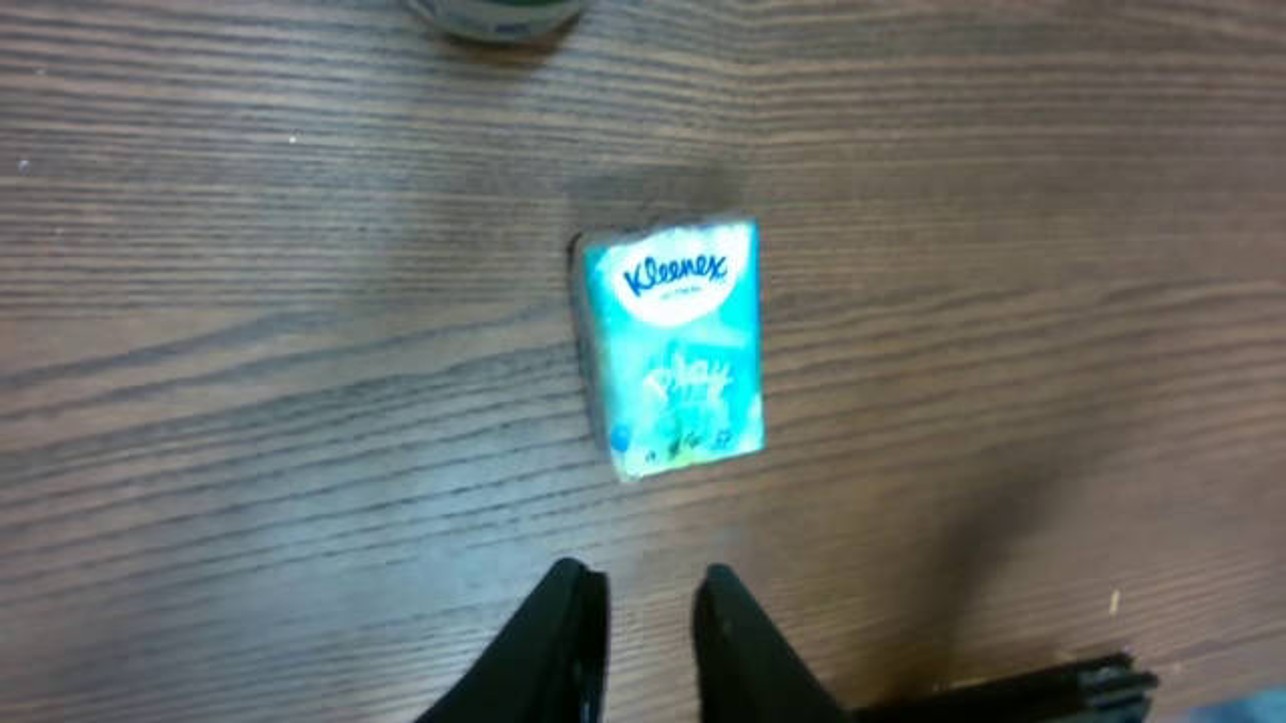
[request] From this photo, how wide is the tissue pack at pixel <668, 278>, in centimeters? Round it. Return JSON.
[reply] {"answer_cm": 5}
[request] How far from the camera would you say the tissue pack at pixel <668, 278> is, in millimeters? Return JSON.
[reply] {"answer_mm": 180}
